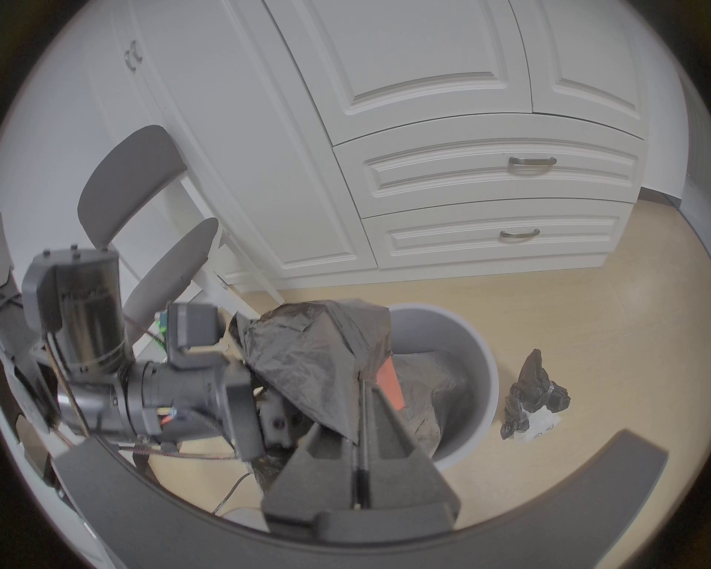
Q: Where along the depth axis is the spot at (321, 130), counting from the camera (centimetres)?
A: Around 31.4 cm
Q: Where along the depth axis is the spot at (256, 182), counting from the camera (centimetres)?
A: Around 42.8 cm
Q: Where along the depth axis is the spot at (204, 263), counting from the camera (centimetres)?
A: Around 23.5 cm
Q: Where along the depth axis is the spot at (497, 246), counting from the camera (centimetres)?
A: Around 43.3 cm
